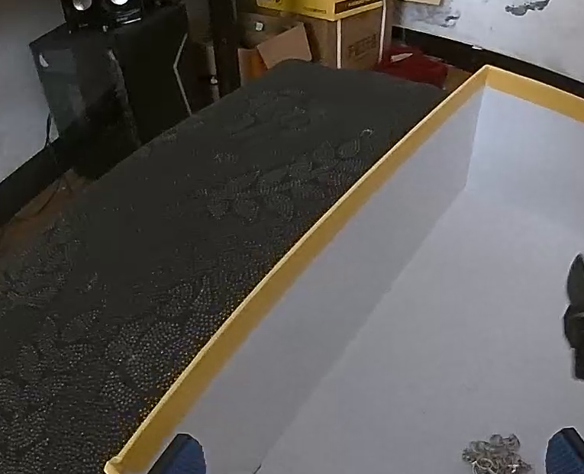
Between the dark patterned mat at 102,303 and the box at 232,333, the one that comes first in depth is the box.
Looking through the camera, the point at 66,271 is about 31.8cm away.
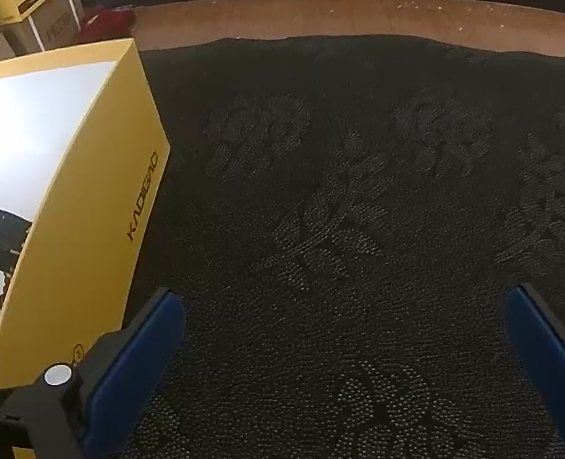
Between the yellow box at 90,223 and the point at 493,137, the one that comes first in depth is the yellow box at 90,223.
Looking through the camera, the point at 131,88 is about 23.9cm away.
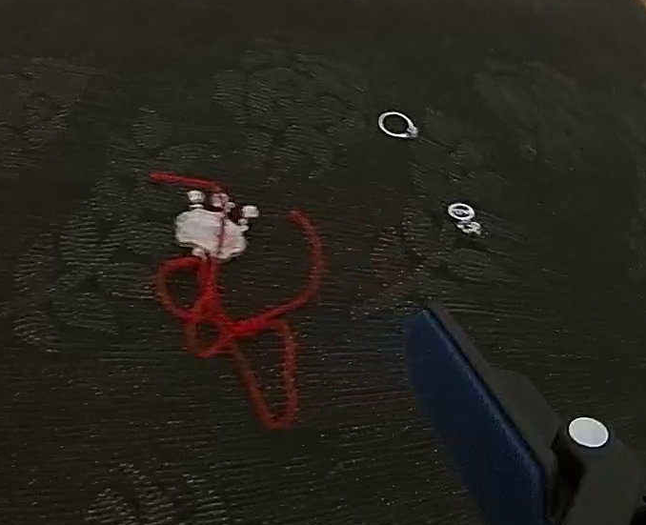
Between the pale pendant at 211,232 and the point at 55,31, the one that comes first in depth is the pale pendant at 211,232.
Looking through the camera, the point at 373,136 is about 31.4cm away.
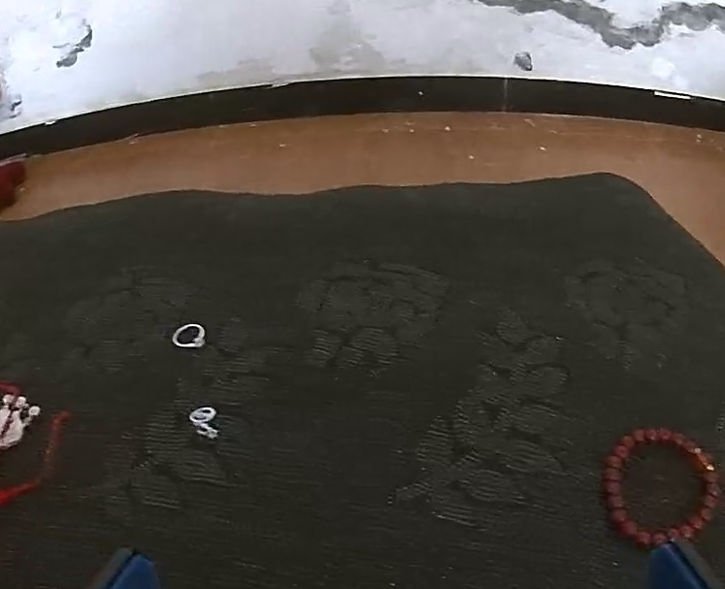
Between the wooden floor at 402,147 and the point at 515,489, the one that comes first in depth is the point at 515,489.
Looking through the camera, the point at 473,36 is about 142.3cm away.
